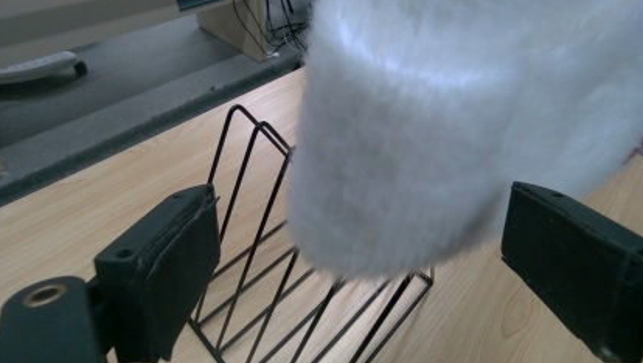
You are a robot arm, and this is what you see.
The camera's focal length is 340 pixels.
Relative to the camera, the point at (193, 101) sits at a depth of one hundred forty-seven centimetres.
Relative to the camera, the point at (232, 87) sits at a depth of one hundred fifty-seven centimetres.
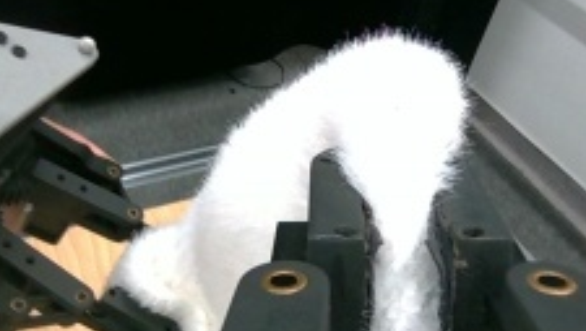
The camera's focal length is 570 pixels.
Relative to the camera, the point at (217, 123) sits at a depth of one hundred sixty-three centimetres.
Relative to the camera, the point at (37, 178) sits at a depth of twenty-three centimetres.
